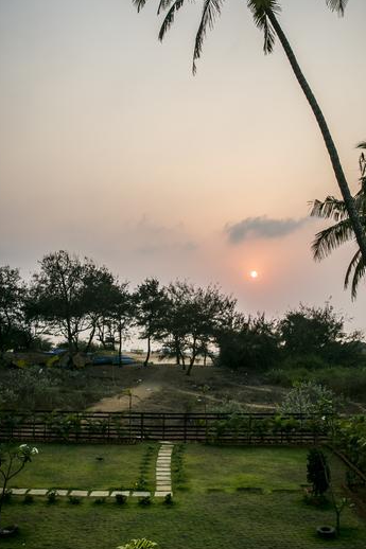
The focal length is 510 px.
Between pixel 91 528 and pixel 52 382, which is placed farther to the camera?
pixel 52 382

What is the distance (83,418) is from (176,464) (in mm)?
6731

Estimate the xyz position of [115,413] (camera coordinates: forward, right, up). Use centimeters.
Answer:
(2601, -335, -692)

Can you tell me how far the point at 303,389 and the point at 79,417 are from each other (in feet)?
55.3

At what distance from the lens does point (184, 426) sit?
81.3 ft

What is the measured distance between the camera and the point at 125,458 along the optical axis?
71.5 ft

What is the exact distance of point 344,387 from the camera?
126ft

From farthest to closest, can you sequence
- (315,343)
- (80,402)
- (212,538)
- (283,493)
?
1. (315,343)
2. (80,402)
3. (283,493)
4. (212,538)

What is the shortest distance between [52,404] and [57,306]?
18.3 m

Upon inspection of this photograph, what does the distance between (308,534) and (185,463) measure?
795 centimetres

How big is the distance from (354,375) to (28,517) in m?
31.1

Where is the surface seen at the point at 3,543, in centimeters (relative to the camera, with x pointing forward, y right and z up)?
(1304, -436, -655)

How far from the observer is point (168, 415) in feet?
86.4

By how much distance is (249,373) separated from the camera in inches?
1934

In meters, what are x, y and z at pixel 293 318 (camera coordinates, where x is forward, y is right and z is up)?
(55.39, 11.98, -4.77)

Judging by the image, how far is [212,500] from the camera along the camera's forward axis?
53.3 feet

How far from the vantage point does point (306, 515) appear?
49.2ft

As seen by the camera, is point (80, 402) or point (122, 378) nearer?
point (80, 402)

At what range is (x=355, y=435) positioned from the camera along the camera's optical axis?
67.6 ft

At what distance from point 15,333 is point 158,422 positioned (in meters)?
32.3

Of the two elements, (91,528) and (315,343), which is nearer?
(91,528)

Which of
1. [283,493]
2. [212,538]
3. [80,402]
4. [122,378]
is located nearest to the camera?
[212,538]

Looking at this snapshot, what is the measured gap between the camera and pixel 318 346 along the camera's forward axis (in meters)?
53.6
